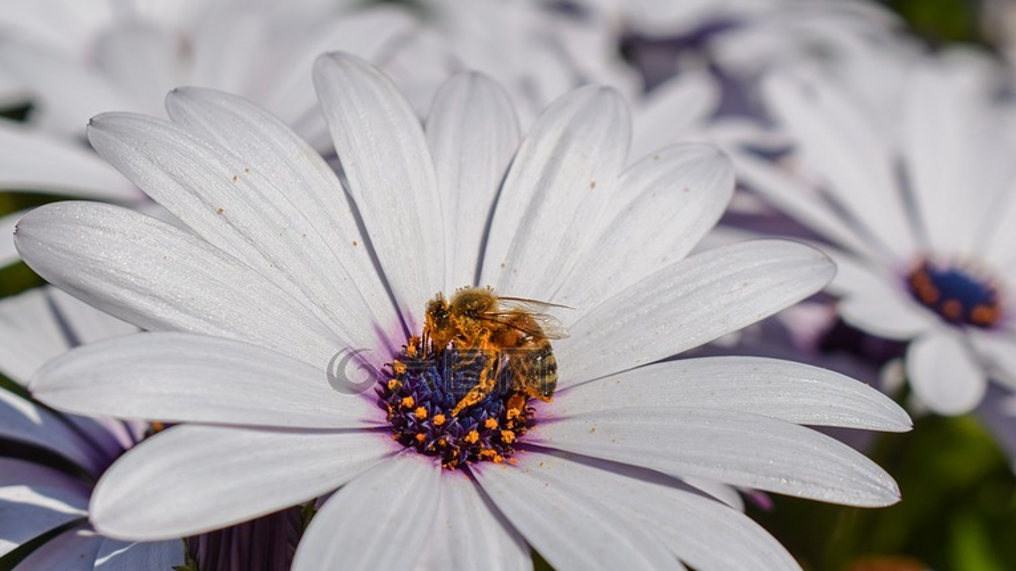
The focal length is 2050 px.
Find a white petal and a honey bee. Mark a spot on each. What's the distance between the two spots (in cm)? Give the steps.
White petal: at (724, 450), depth ≈ 15.9 cm
Honey bee: at (497, 339), depth ≈ 17.6 cm
Offset in the image plane ≈ 1.9 cm
Depth offset = 17.6 - 15.9 = 1.7 cm
Straight-line distance = √(offset in the image plane² + depth offset²) = √(1.9² + 1.7²) = 2.5 cm
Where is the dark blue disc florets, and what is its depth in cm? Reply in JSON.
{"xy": [438, 399], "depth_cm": 17.5}
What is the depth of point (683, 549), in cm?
15.3
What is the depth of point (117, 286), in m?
0.16
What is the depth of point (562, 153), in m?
0.18
